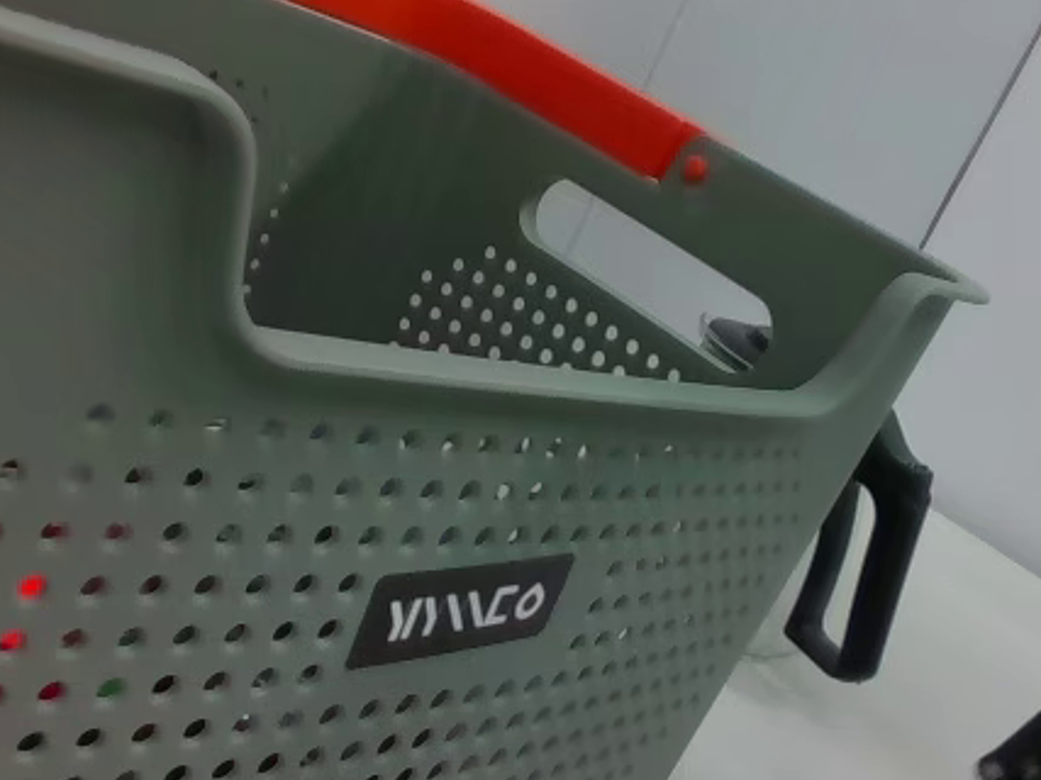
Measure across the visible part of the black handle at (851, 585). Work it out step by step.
Physical span ≈ 9.8 cm
Endpoints: (824, 669), (902, 435)
Span in the image = sqrt((902 - 824)^2 + (669 - 435)^2) = 247 px
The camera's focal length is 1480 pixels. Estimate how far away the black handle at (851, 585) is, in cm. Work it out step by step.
Distance = focal length * physical span / span in the image = 1480 * 9.8 / 247 = 58.7 cm
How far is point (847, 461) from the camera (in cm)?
41.1
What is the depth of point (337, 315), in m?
0.551
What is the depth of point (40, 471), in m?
0.217
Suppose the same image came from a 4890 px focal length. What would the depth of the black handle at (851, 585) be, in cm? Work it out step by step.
Distance = focal length * physical span / span in the image = 4890 * 9.8 / 247 = 194.0 cm
